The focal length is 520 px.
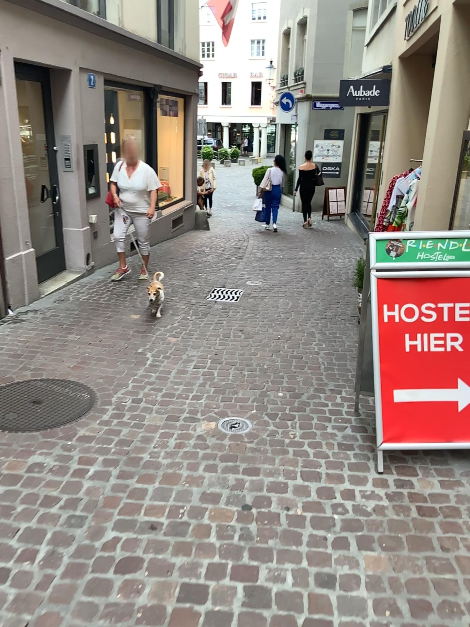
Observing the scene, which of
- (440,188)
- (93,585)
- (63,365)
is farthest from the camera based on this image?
(440,188)

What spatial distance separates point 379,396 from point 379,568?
0.87 metres

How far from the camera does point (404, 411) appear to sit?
2648 mm

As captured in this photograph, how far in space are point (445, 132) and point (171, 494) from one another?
3.61 meters

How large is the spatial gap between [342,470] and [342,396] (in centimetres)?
90

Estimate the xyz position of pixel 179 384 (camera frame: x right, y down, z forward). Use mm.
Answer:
(-386, 543, 3633)

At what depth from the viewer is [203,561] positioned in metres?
2.01

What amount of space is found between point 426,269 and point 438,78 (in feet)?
8.12

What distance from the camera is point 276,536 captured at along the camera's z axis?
7.05ft

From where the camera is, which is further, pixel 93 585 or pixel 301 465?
pixel 301 465

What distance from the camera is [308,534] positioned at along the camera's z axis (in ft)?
7.08

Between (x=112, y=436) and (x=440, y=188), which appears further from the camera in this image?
(x=440, y=188)

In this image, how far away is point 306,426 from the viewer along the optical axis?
10.1 ft

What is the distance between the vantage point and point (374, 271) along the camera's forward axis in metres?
2.66

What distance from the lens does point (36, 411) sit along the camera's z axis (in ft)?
10.4

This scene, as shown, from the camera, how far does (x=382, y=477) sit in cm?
254

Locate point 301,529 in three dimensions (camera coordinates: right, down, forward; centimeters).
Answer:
(28, 93, 219)

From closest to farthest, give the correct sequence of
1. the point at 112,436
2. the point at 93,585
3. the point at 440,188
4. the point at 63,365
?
the point at 93,585
the point at 112,436
the point at 63,365
the point at 440,188

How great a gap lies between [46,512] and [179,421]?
0.99m

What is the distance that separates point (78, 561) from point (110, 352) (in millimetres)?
2226

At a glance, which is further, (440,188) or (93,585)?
(440,188)

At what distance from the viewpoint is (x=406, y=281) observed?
2660 millimetres

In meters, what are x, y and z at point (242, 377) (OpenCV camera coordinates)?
(0.06, 0.51, 3.78)
